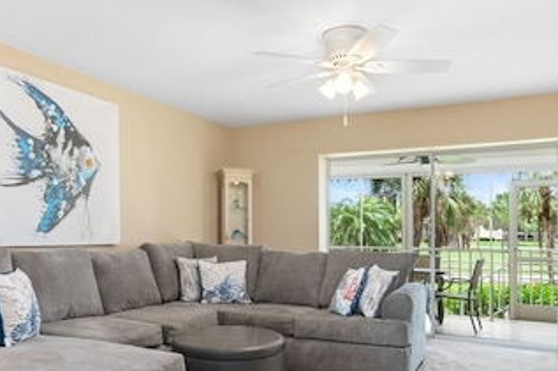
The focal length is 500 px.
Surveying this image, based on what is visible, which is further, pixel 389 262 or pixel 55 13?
pixel 389 262

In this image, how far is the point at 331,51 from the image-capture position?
3.27 m

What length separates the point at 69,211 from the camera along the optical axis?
13.2 ft

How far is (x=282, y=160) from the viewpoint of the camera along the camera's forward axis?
6.05 metres

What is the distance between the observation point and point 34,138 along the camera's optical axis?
3.76 meters

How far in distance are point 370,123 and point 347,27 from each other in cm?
258

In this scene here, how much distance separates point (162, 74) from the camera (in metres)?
4.28

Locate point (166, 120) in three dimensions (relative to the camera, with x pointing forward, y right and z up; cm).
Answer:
(530, -119, 66)

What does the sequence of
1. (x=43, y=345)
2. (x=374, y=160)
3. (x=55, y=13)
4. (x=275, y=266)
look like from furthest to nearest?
(x=374, y=160) → (x=275, y=266) → (x=55, y=13) → (x=43, y=345)

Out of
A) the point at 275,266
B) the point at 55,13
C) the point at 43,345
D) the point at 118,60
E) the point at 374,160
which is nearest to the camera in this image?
the point at 43,345

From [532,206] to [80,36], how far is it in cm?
506

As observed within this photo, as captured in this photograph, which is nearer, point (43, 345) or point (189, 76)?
point (43, 345)

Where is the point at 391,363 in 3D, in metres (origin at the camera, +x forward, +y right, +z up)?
(3.47, 0.81, -1.29)

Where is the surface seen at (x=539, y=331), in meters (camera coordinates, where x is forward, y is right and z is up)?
(5.64, 3.03, -1.72)

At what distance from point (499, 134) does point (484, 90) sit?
54 cm

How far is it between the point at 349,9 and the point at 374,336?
2.22 metres

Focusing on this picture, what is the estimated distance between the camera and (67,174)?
13.2ft

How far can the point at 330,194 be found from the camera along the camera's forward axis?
6020mm

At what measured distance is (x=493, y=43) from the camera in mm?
3541

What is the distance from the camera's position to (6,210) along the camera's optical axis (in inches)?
139

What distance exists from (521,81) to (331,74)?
6.55 ft

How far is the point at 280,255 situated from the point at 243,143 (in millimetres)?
2016

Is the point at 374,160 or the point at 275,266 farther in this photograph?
the point at 374,160
